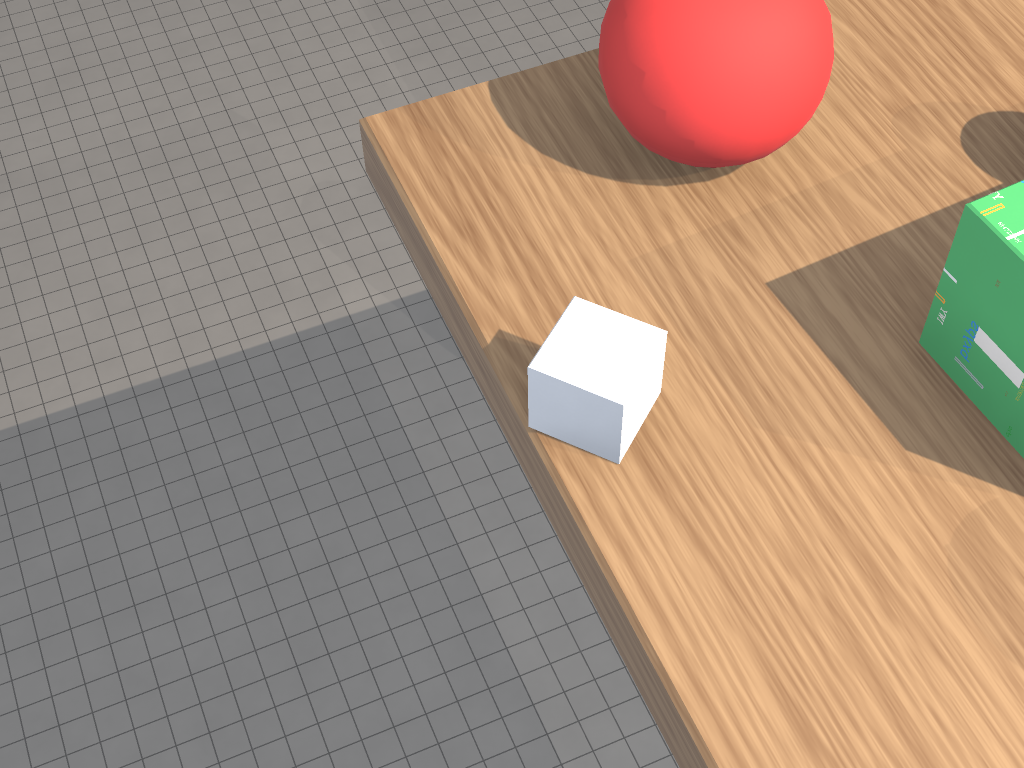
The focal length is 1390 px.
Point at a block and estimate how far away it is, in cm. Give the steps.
Location: (596, 379)
Opposite edges: (568, 442), (621, 314)
Apparent size = sqrt((621 - 568)^2 + (442 - 314)^2) = 139 px
Actual size ≈ 4.1 cm
Distance from the camera = focal length * actual size / apparent size = 1390 * 4.1 / 139 = 41.0 cm
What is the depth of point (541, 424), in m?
0.418
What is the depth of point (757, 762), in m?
0.357
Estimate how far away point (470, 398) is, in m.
1.557
